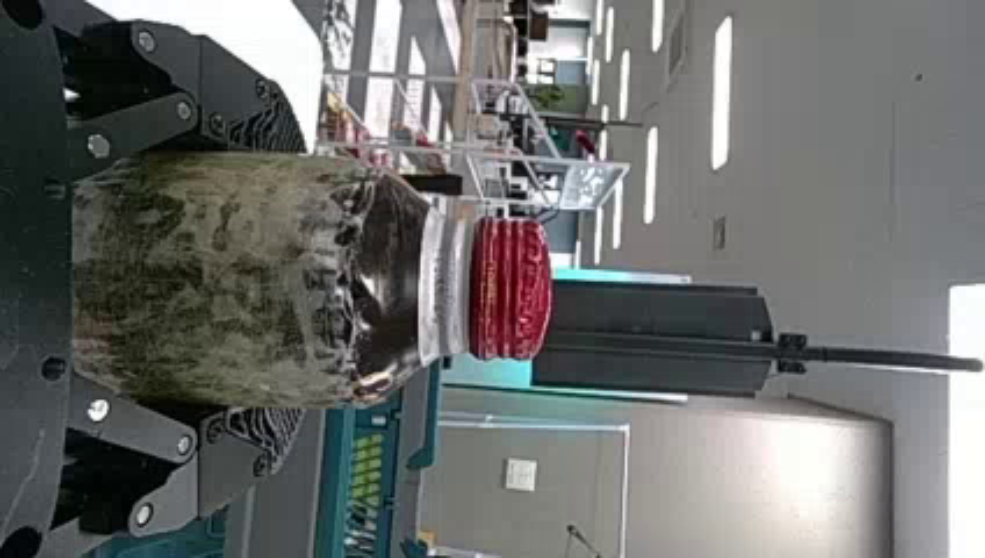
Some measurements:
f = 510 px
Counting objects from the left edge of the photo, would the bottle near (282, 284) be counted before the red cap near (512, 256)?
[1] no
[2] yes
2
If the bottle near (282, 284) slid sideways at a constant speed, which way, left or right, would get it out of the photo later?
[1] right
[2] left
1
